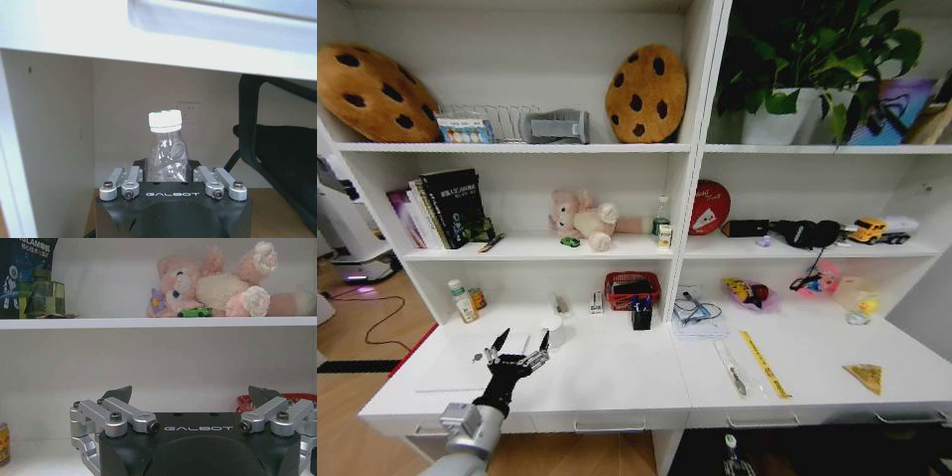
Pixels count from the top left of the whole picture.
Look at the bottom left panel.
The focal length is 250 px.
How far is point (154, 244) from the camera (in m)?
0.707
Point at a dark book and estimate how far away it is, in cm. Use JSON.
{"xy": [18, 254], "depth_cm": 56.8}
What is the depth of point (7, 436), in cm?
59.7
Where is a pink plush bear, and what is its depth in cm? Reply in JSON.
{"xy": [218, 289], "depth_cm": 60.2}
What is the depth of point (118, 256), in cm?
70.3
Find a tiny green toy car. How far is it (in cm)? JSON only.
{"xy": [196, 311], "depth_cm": 55.6}
